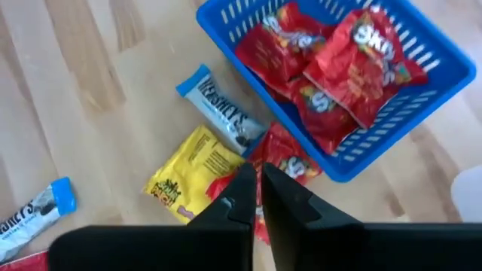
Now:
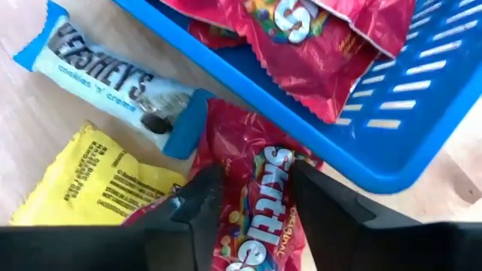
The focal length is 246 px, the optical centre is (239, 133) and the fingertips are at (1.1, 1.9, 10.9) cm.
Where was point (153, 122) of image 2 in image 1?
[241, 140]
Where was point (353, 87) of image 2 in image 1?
[344, 138]
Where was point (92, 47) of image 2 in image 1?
[218, 92]
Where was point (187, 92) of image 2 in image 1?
[261, 129]
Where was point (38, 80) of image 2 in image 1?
[181, 100]
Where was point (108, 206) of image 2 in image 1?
[207, 167]
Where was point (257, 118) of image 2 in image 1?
[291, 141]
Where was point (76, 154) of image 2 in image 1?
[196, 139]
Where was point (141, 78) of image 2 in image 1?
[241, 116]
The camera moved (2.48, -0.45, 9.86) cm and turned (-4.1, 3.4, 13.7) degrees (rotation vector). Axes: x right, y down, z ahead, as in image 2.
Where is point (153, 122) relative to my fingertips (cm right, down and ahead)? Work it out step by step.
In image 1: (241, 140)
Lens distortion: small
Without the rotation = (241, 140) rotated by (4.1, -3.4, -13.7) degrees = (226, 124)
Shift in x = 226 − 153 = 73 px
Pixels from centre = 226 − 239 = -13 px
Depth = (focal length × move right − pixels from centre × move ahead) / shift = (246 × 2.48 − (-13) × 9.86) / 73 = (610.08 − (-128.18)) / 73 = 738.26 / 73 = 10.1 cm
Right of the camera = (x − centre x) × depth / focal length = (153 − 239) × 10.1 / 246 = -3.5 cm
Down from the camera = (y − centre y) × depth / focal length = (122 − 133) × 10.1 / 246 = -0.5 cm
Offset = (right, down, depth) − fingertips = (-3.5, -0.5, 10.1) − (1.1, 1.9, 10.9) = (-4.6, -2.4, -0.8) cm
Would the fingertips close on that exact spot? no
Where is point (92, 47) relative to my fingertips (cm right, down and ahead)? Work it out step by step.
In image 1: (218, 92)
Lens distortion: small
Without the rotation = (218, 92) rotated by (4.1, -3.4, -13.7) degrees = (191, 81)
Shift in x = 191 − 92 = 99 px
Pixels from centre = 191 − 239 = -48 px
Depth = (focal length × move right − pixels from centre × move ahead) / shift = (246 × 2.48 − (-48) × 9.86) / 99 = (610.08 − (-473.28)) / 99 = 1083.36 / 99 = 10.9 cm
Right of the camera = (x − centre x) × depth / focal length = (92 − 239) × 10.9 / 246 = -6.5 cm
Down from the camera = (y − centre y) × depth / focal length = (47 − 133) × 10.9 / 246 = -3.8 cm
Offset = (right, down, depth) − fingertips = (-6.5, -3.8, 10.9) − (1.1, 1.9, 10.9) = (-7.6, -5.7, 0.0) cm
Would the fingertips close on that exact spot? no
